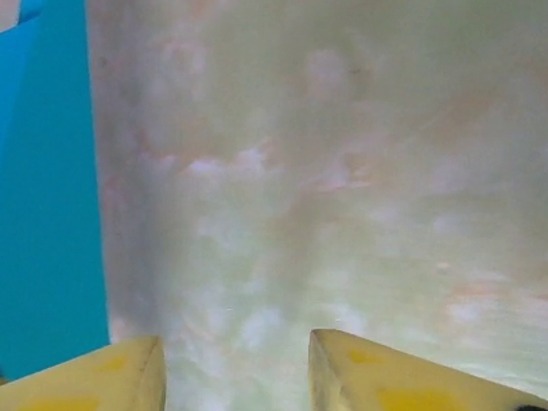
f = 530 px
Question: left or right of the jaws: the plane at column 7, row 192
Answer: left

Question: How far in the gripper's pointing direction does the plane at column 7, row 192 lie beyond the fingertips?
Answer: 6.3 cm

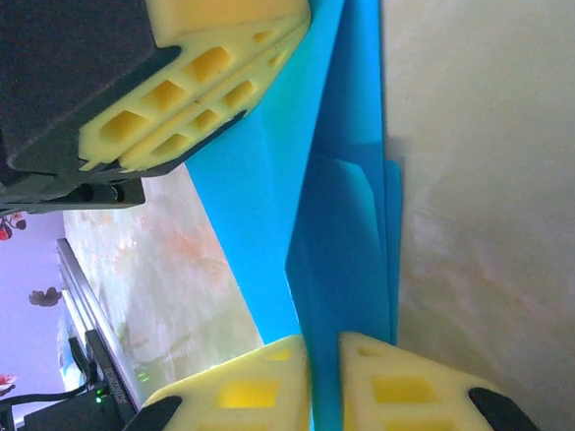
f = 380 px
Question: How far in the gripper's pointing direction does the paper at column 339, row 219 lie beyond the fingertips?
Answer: 1.2 cm

